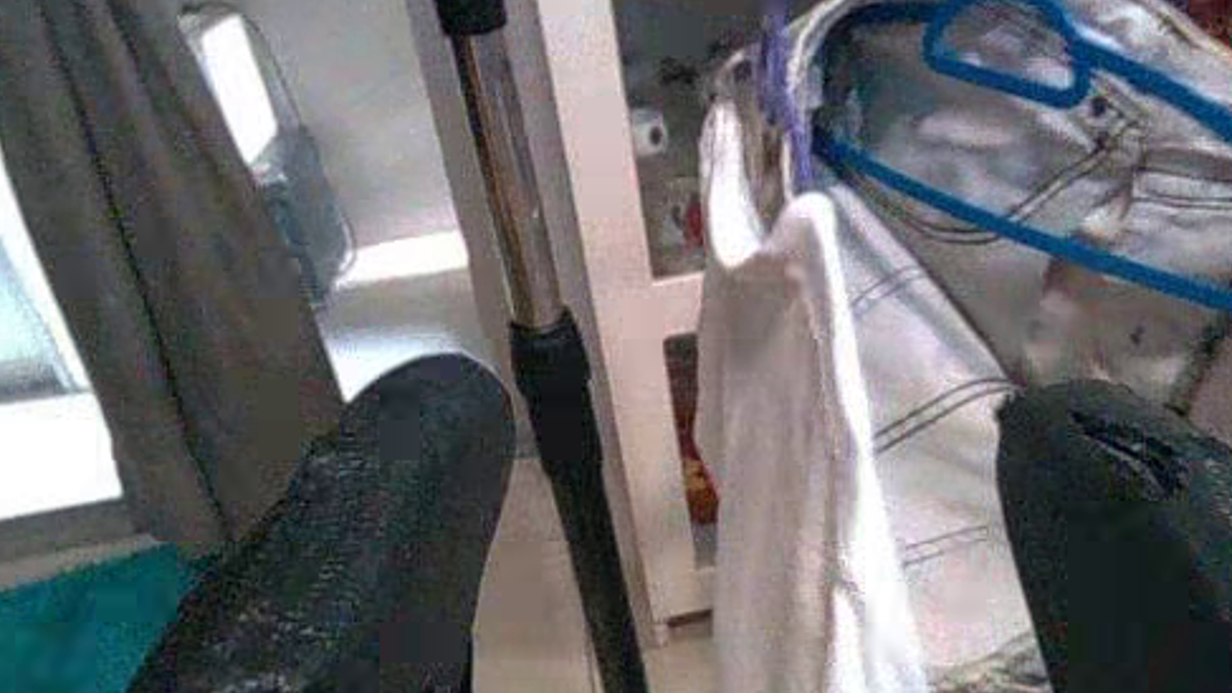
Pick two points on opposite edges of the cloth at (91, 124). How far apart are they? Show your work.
Real size: about 22.0 cm
Edge pixels: (5, 157), (204, 82)
Apparent size = sqrt((204 - 5)^2 + (157 - 82)^2) = 213 px
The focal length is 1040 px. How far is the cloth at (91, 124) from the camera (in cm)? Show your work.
Distance = focal length * real size / apparent size = 1040 * 22.0 / 213 = 107.4 cm
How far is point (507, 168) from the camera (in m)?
0.355
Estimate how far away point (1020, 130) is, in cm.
35.4
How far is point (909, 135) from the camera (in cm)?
37.4
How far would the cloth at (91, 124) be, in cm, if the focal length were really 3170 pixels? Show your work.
Distance = focal length * real size / apparent size = 3170 * 22.0 / 213 = 327.4 cm
